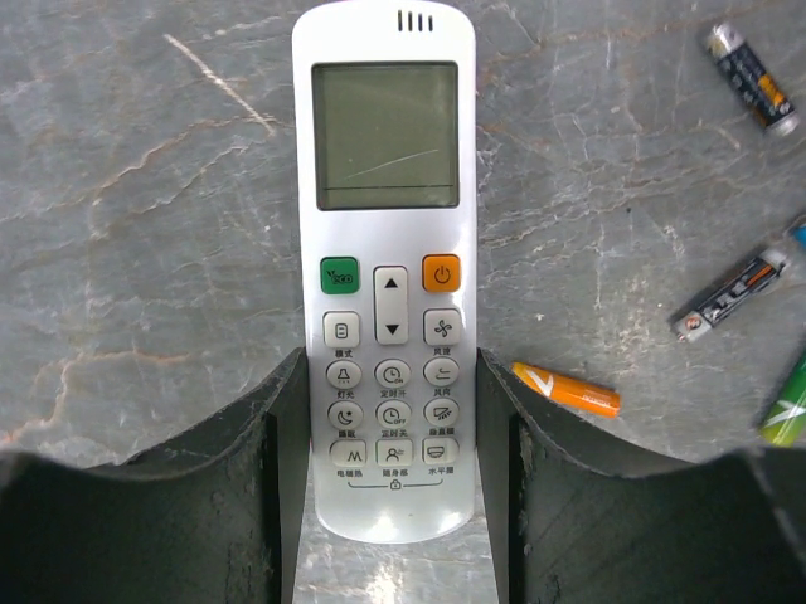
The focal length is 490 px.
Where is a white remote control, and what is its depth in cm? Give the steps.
Location: (385, 252)
Edge pixels: (303, 272), (475, 270)
Span in pixels = sqrt((475 - 303)^2 + (272 - 270)^2) = 172 px
Actual span: about 4.5 cm
Depth = focal length * actual span / span in pixels = 490 * 4.5 / 172 = 12.8 cm
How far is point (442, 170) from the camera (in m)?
0.123
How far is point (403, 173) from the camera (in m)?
0.123
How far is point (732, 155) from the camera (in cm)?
17.6
